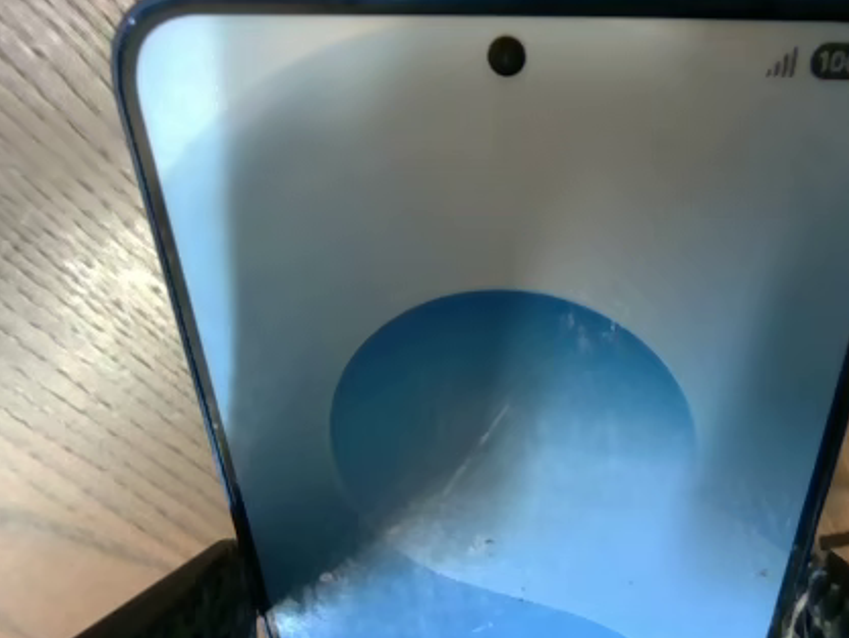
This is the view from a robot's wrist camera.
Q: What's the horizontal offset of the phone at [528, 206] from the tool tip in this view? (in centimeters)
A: Right 0.1 centimeters
